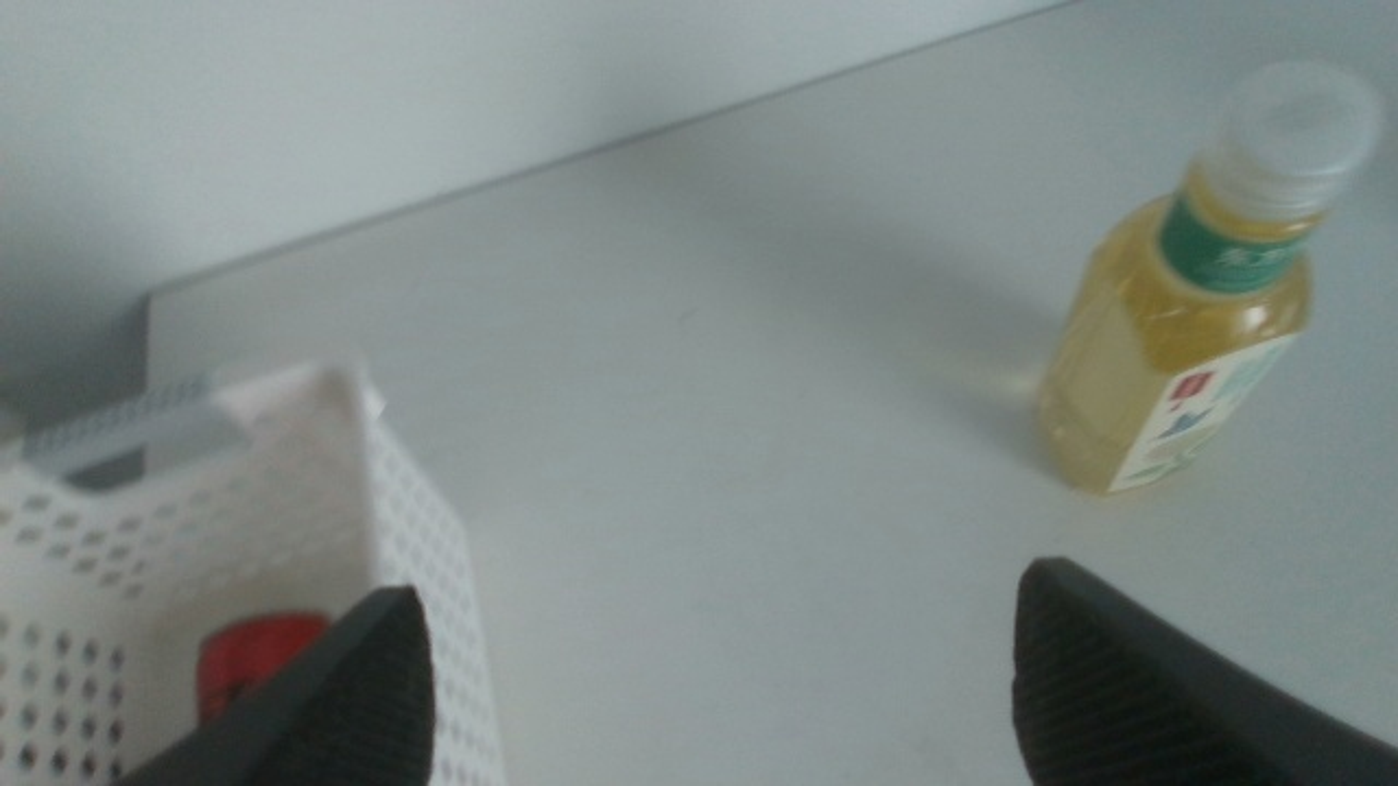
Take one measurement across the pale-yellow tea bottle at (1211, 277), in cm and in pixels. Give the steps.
Physical size ≈ 6.3 cm
Opposite edges: (1135, 212), (1290, 344)
Size in the image = √((1290 − 1135)² + (344 − 212)²) = 204 px
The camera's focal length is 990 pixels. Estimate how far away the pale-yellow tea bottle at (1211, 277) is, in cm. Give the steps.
Distance from the camera = focal length × physical size ÷ size in the image = 990 × 6.3 ÷ 204 = 30.6 cm
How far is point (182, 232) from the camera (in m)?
0.536
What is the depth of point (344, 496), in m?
0.430
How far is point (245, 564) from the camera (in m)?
0.456
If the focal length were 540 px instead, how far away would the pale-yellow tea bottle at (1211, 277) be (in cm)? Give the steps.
Distance from the camera = focal length × physical size ÷ size in the image = 540 × 6.3 ÷ 204 = 16.7 cm
